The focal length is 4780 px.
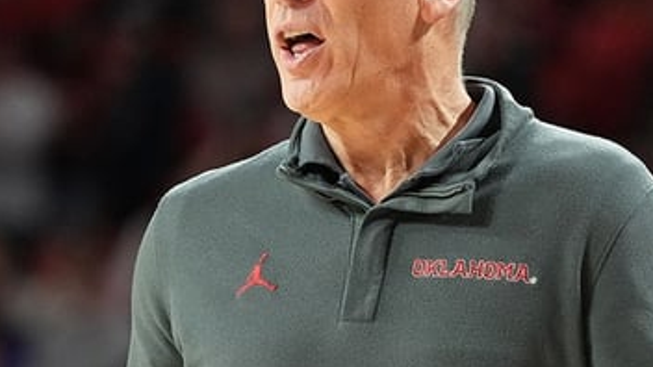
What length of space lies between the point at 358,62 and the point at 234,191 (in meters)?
0.50

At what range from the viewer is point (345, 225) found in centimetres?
816

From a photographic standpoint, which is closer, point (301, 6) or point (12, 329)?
point (301, 6)

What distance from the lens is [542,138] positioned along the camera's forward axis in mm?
8261

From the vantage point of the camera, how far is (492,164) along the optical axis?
812cm

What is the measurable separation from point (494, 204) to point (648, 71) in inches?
982

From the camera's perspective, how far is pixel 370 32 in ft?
26.8

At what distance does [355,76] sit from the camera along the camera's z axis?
8190mm

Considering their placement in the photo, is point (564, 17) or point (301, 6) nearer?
point (301, 6)

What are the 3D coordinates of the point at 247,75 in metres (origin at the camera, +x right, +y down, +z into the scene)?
(-0.55, -0.76, 33.54)

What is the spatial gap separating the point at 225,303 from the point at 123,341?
19.1 metres

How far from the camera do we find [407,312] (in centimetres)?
783

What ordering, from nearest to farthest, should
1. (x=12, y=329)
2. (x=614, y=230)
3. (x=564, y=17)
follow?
(x=614, y=230), (x=12, y=329), (x=564, y=17)

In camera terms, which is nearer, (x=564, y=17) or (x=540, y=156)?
(x=540, y=156)

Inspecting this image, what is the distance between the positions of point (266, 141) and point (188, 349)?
68.2 ft

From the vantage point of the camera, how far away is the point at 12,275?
96.1 feet

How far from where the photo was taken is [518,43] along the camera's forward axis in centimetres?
3170

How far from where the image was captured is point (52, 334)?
2766cm

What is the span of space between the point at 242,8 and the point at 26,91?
2714 millimetres

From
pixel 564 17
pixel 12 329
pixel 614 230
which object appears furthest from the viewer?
pixel 564 17

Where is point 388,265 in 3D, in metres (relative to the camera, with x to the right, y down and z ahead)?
(0.10, 0.14, 7.96)

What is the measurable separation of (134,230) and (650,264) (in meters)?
22.2

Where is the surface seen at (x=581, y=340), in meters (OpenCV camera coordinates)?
(0.41, 0.25, 7.77)
